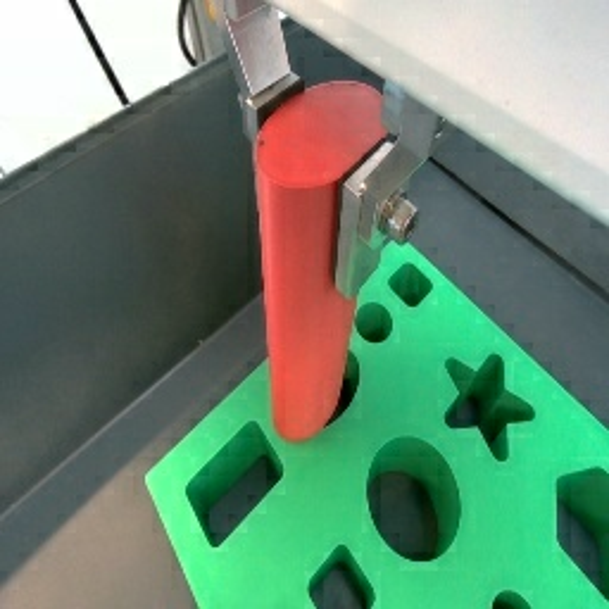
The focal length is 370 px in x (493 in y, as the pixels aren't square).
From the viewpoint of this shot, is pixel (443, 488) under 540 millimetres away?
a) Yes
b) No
a)
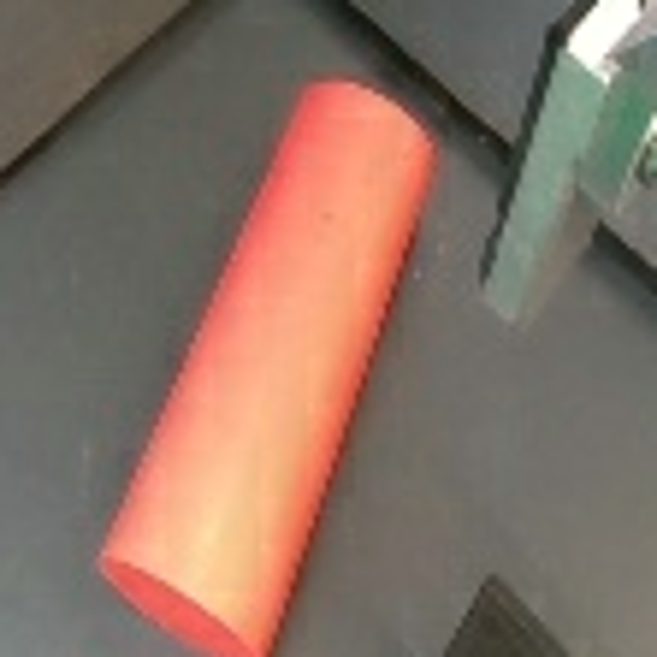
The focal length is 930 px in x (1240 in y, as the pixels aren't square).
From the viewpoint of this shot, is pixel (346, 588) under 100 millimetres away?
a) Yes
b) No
b)
